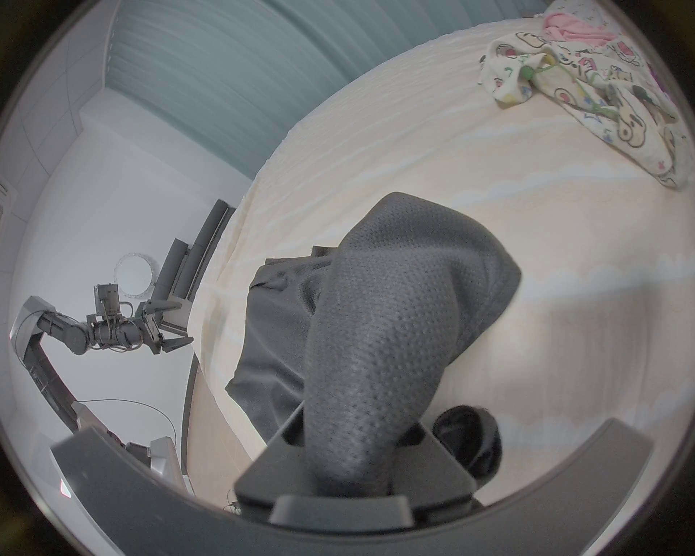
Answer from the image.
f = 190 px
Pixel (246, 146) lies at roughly 63 in from the camera.
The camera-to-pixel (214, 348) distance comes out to 13 in.
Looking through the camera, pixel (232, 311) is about 13 in away.
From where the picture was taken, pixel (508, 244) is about 4 in away.
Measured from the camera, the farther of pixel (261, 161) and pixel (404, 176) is pixel (261, 161).
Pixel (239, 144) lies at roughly 62 in from the camera.
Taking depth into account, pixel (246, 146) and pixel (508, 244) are 92 in apart.
